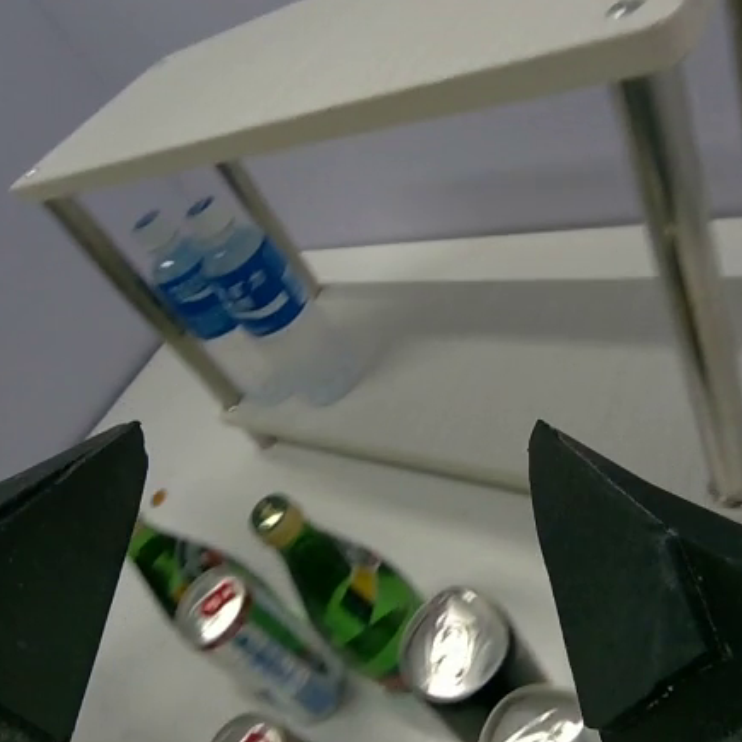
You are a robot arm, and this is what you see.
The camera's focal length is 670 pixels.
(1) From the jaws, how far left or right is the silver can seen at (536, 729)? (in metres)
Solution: Right: 0.08 metres
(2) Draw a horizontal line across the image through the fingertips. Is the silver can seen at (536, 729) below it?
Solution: Yes
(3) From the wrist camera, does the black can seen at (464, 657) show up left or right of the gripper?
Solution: Right
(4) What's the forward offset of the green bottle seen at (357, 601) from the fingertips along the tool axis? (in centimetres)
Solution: 6 centimetres
